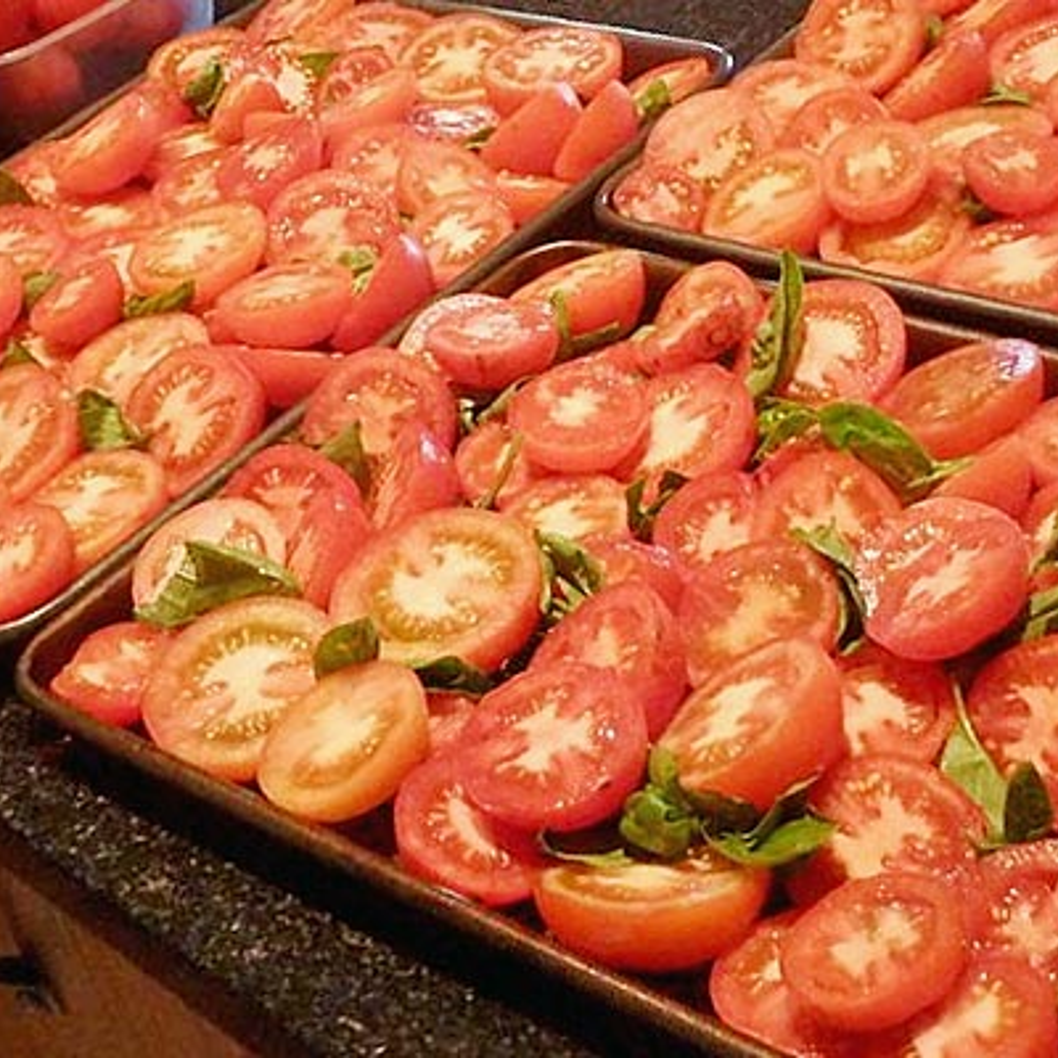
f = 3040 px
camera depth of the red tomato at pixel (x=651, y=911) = 83.0 cm
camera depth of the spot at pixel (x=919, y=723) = 89.9 cm
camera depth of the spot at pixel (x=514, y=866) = 87.2 cm
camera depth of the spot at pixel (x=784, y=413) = 101.6 cm
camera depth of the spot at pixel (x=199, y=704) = 94.8 cm
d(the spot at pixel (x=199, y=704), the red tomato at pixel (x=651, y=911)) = 19.5 cm
